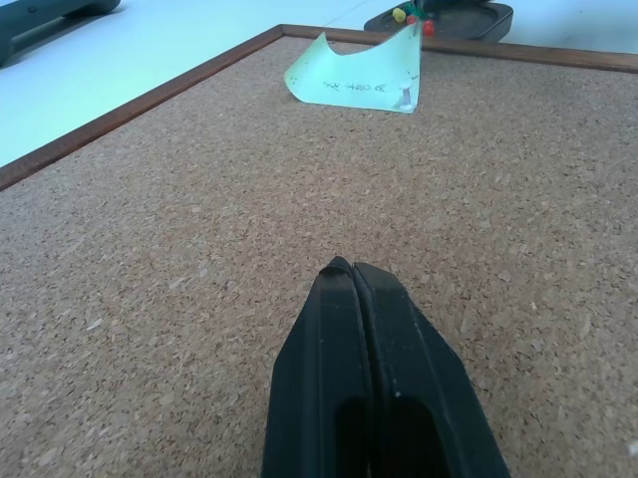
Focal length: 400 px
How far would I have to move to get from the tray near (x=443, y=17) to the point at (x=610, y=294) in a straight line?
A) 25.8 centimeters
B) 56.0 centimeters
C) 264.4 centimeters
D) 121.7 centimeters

A

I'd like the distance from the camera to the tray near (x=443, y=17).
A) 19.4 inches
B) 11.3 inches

B

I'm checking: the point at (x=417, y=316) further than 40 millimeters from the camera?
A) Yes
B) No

A

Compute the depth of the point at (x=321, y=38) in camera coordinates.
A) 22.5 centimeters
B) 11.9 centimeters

A

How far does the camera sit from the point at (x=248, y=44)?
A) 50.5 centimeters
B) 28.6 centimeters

B

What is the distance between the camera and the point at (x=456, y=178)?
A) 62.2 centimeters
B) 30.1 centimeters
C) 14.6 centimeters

C

